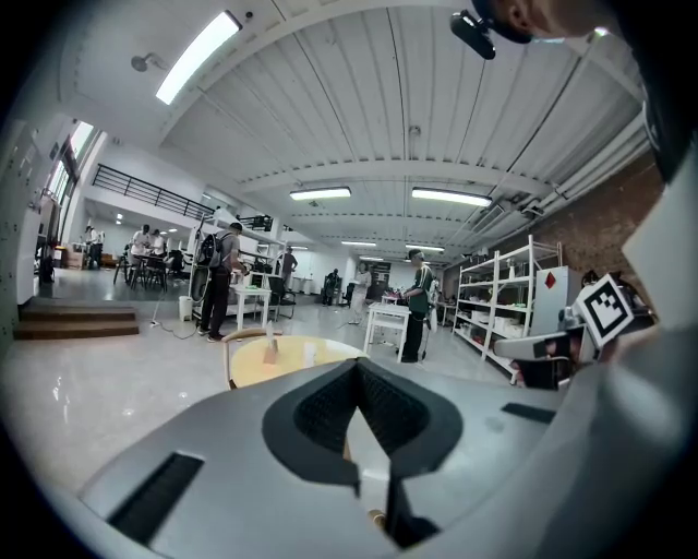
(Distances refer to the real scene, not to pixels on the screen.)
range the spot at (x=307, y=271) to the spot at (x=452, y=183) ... 4.96m.
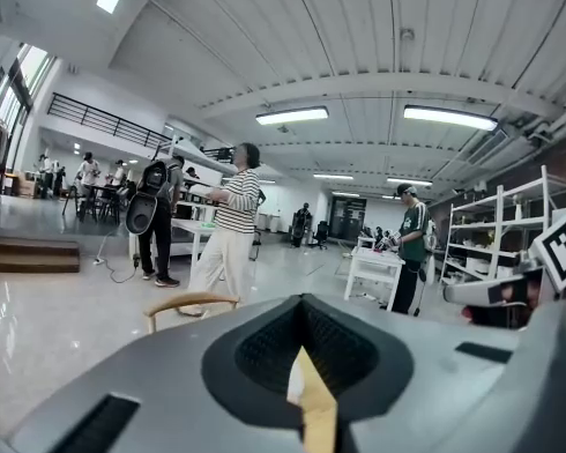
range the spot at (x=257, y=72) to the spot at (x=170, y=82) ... 1.58m.
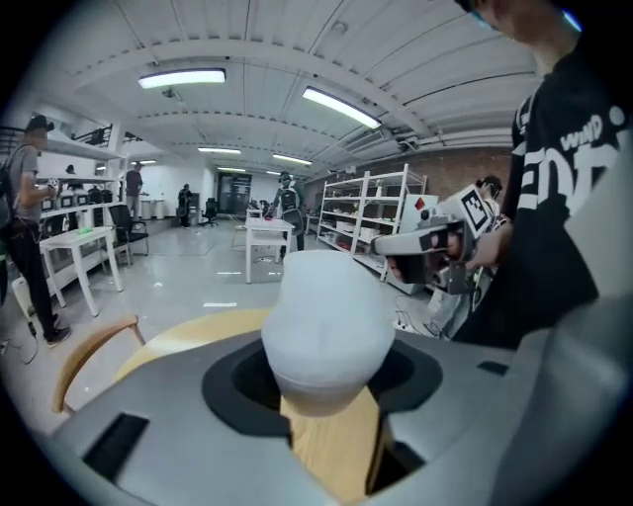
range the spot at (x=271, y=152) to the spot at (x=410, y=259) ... 5.72m.
